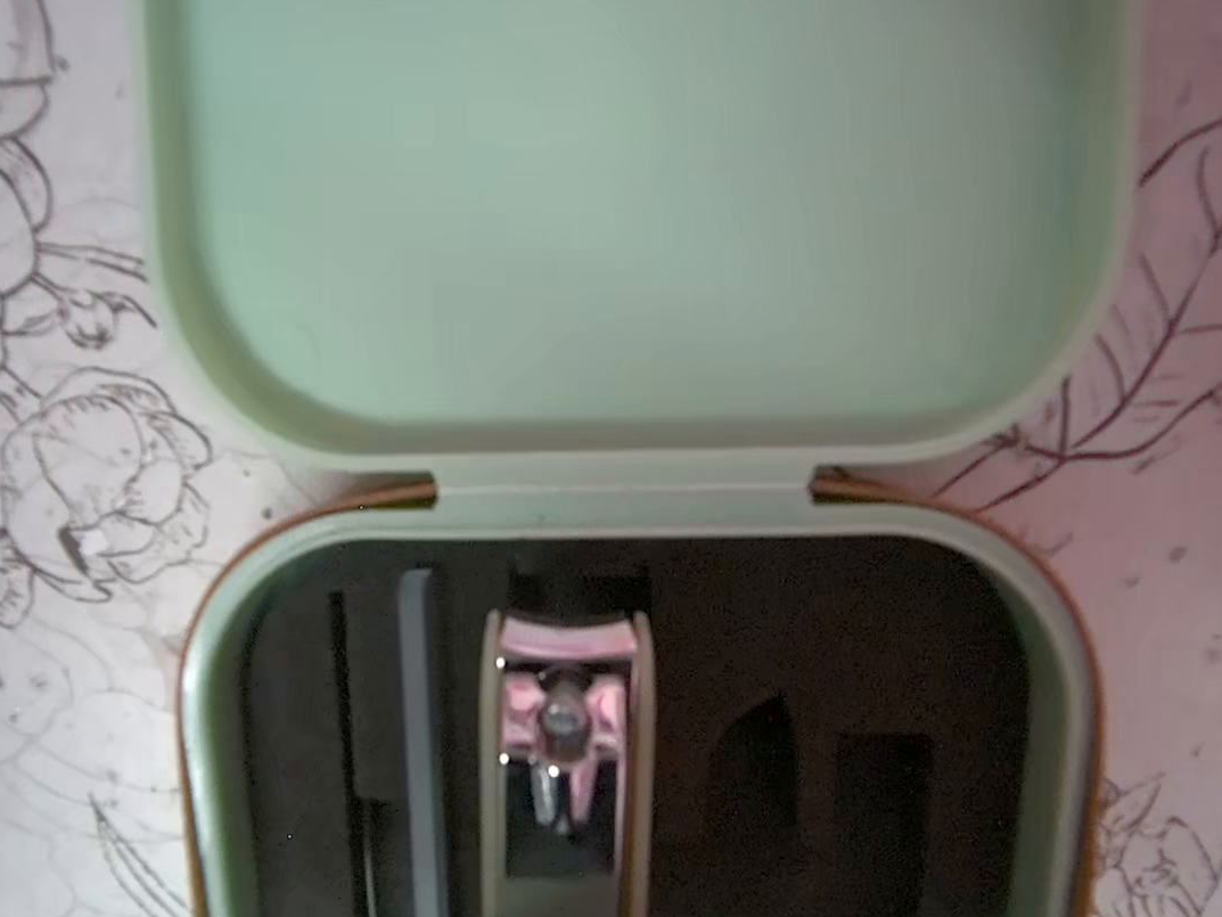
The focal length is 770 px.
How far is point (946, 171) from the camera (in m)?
0.09
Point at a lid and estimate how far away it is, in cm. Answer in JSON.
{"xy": [620, 166], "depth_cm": 9.0}
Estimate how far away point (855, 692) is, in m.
0.10
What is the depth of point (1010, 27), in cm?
8.8
